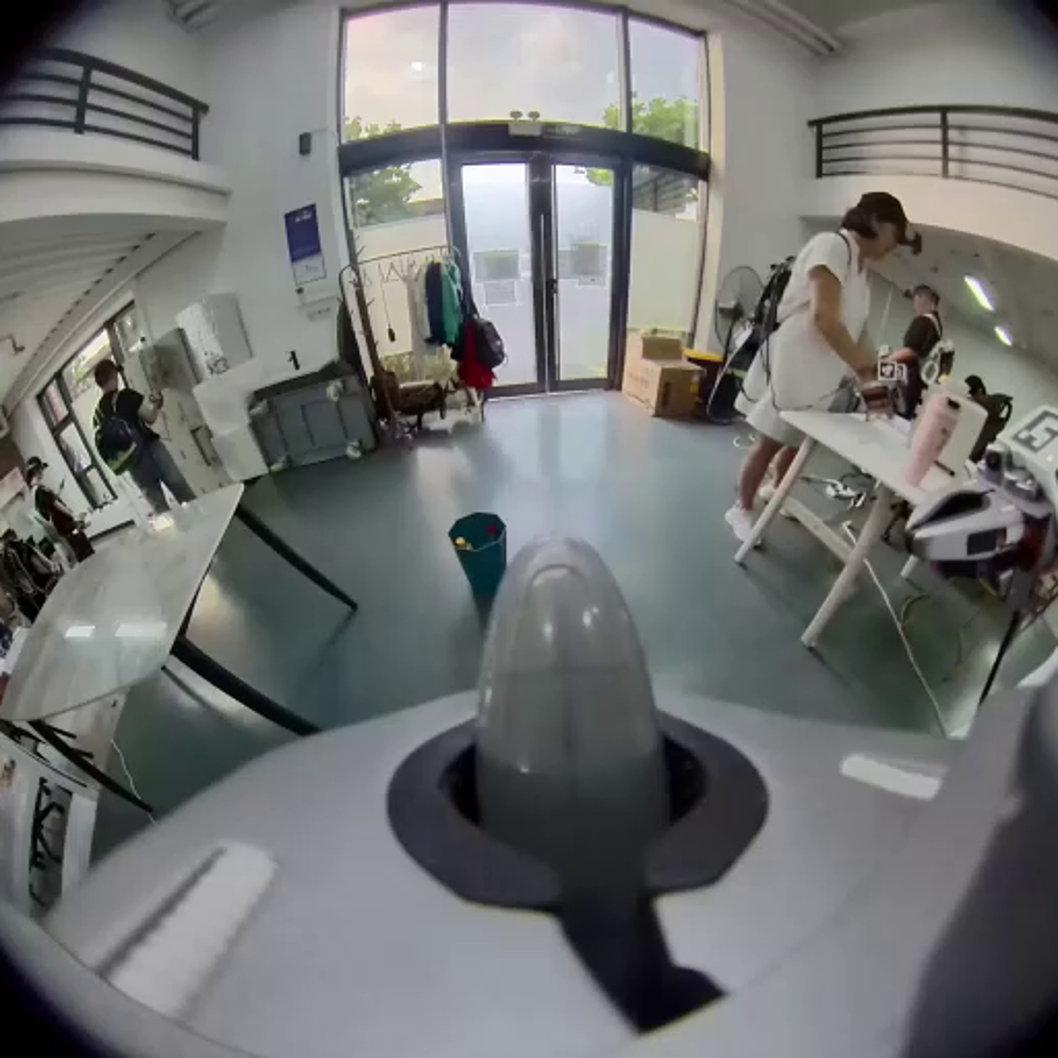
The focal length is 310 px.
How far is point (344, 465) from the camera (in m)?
2.189
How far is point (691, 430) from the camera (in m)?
2.398
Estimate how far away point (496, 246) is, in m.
2.150
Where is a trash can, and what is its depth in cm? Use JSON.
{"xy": [478, 561], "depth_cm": 112.6}
